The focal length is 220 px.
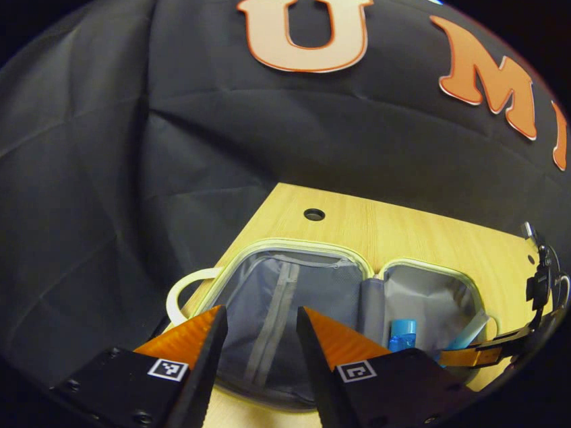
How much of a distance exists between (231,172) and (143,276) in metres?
0.535

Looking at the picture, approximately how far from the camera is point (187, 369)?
0.181 feet

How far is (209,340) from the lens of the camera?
0.086 m

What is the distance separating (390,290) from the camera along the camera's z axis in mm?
352

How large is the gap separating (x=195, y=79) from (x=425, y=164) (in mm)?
679

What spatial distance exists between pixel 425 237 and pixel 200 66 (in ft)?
2.672

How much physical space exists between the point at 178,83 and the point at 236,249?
557 millimetres

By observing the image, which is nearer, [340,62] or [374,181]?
[340,62]

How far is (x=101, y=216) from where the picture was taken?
443mm

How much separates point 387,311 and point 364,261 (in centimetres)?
11.5

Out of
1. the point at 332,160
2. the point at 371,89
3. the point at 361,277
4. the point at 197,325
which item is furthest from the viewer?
the point at 332,160

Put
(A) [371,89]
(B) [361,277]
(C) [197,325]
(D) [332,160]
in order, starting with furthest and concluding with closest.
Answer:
(D) [332,160] > (A) [371,89] > (B) [361,277] > (C) [197,325]

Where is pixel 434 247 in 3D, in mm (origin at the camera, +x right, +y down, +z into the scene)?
(401, 96, 472)

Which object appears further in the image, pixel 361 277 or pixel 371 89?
pixel 371 89

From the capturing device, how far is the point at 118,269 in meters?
0.516

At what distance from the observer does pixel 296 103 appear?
1.572 ft

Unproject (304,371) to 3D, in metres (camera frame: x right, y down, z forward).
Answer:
(0.031, 0.224, 0.203)

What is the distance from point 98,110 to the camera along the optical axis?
33.4 cm

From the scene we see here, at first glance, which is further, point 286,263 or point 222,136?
point 222,136

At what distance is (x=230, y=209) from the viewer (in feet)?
2.409

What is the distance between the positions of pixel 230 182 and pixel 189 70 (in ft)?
1.451

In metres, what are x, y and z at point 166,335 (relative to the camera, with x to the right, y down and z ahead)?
(-0.060, 0.072, 0.083)

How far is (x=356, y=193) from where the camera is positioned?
629 millimetres
